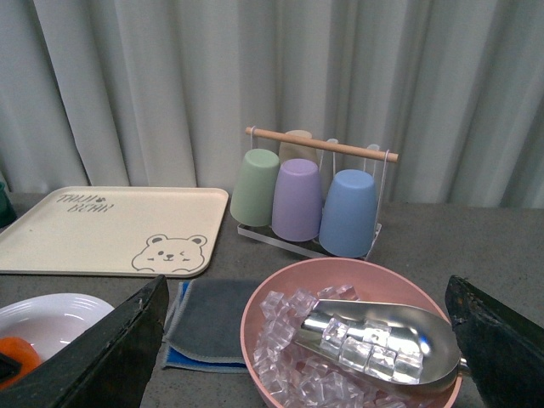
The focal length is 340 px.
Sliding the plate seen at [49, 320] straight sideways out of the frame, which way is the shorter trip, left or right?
Left
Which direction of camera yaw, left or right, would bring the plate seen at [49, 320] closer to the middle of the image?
Left
